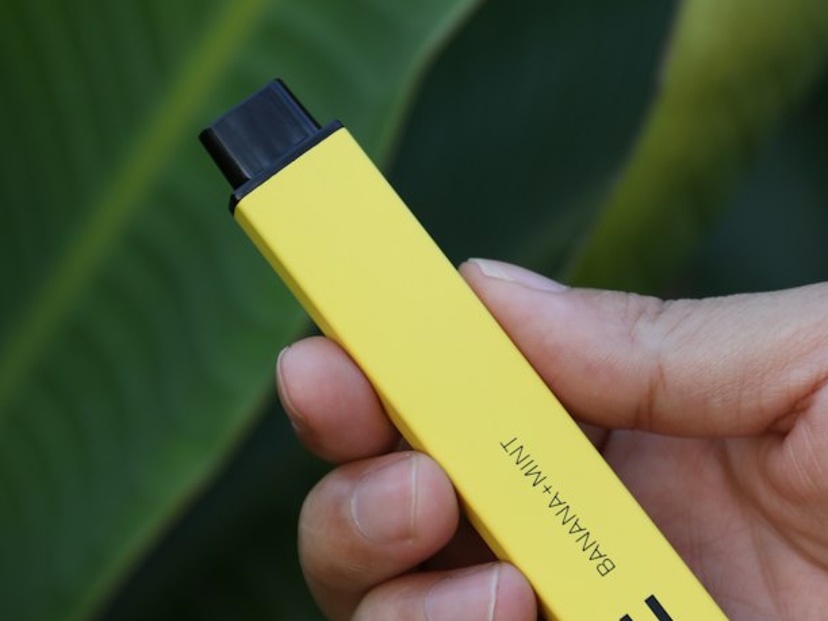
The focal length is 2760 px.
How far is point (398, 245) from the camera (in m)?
0.374
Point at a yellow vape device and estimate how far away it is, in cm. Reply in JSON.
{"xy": [483, 417], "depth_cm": 37.6}
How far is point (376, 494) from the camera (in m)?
0.368
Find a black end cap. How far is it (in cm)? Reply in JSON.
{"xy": [260, 135], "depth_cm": 37.2}
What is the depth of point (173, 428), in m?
0.428
